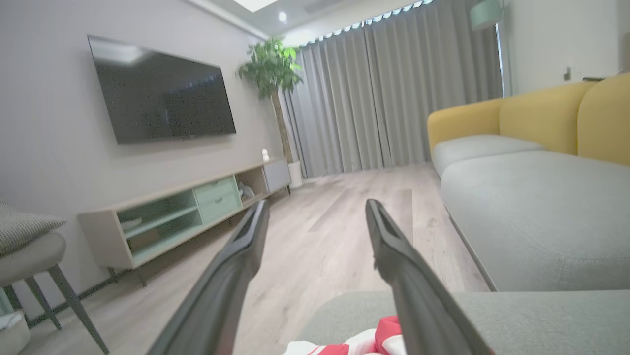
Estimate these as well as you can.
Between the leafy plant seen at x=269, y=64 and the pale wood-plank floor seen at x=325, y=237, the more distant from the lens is the leafy plant.
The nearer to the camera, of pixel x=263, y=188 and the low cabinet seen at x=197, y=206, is the low cabinet seen at x=197, y=206.
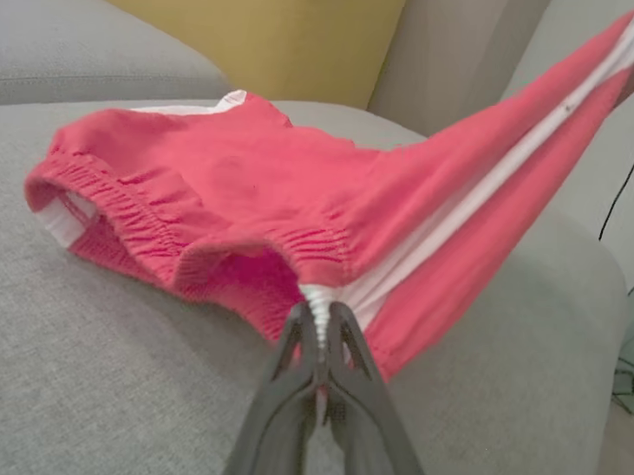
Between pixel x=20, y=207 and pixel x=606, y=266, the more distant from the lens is pixel x=606, y=266.
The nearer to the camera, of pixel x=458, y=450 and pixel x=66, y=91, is pixel x=458, y=450.
